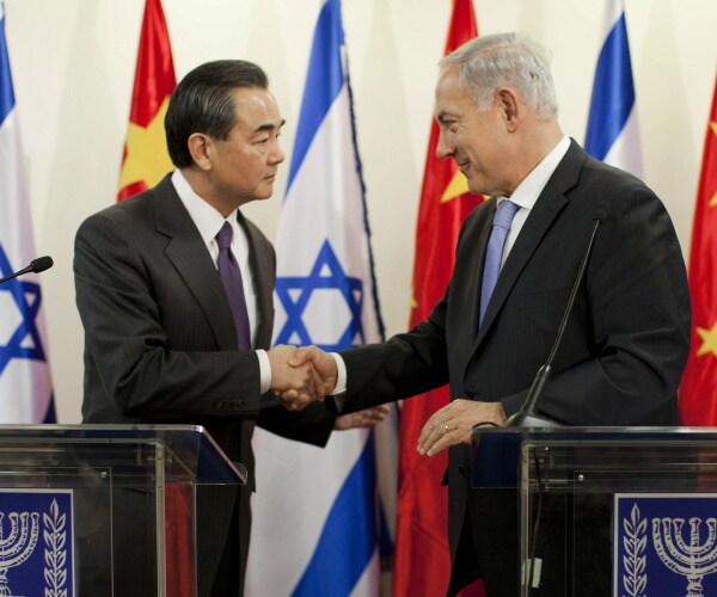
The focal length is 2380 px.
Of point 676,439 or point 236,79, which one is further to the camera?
point 236,79

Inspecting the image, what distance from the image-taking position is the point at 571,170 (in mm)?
5930

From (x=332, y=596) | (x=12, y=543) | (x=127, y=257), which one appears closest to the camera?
(x=12, y=543)

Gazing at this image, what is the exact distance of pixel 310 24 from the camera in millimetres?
8913

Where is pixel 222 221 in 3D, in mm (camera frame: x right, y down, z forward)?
(-377, -214, 6607)

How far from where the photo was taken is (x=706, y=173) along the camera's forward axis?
7969mm

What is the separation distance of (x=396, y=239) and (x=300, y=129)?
761mm

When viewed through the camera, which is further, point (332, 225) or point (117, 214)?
point (332, 225)

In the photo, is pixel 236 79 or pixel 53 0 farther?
pixel 53 0

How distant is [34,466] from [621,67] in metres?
4.41

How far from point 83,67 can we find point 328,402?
243 cm

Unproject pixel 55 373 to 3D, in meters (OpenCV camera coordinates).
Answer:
(-1.12, 0.28, 8.79)

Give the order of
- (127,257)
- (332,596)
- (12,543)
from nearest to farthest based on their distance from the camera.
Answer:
(12,543)
(127,257)
(332,596)

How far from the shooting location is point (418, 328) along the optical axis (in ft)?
23.2

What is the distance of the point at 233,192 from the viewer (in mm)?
6629

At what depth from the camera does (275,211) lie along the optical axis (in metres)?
8.77

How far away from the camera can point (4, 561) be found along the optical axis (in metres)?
3.97

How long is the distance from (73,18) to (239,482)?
4.36 metres

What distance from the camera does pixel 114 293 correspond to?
6.06 meters

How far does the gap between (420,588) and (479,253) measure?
6.77 feet

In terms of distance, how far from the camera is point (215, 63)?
22.2 ft

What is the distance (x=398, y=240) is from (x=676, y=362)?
339 centimetres

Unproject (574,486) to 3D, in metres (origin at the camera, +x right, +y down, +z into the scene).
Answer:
(0.37, 0.32, 4.09)
